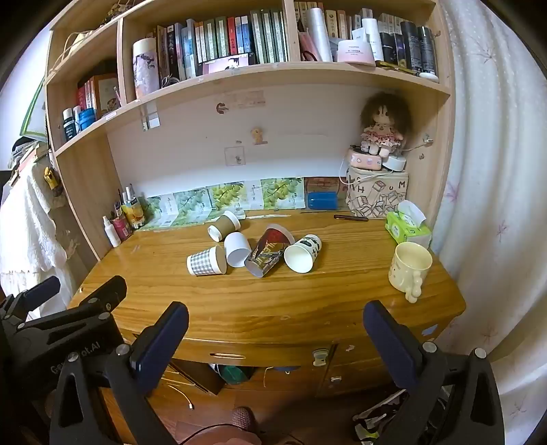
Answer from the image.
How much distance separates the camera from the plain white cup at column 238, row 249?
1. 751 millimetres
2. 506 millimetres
2. 506 millimetres
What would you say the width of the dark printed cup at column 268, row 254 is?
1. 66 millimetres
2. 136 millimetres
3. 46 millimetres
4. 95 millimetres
1. 66 millimetres
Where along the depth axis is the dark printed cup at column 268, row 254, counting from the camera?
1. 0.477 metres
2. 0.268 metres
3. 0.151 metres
1. 0.477 metres
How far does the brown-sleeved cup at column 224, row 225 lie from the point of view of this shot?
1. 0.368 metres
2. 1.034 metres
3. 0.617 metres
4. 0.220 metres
3. 0.617 metres
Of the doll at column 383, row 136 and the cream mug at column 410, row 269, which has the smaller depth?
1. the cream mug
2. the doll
1. the cream mug
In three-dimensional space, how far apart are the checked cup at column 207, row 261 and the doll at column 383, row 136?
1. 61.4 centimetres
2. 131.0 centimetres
1. 61.4 centimetres
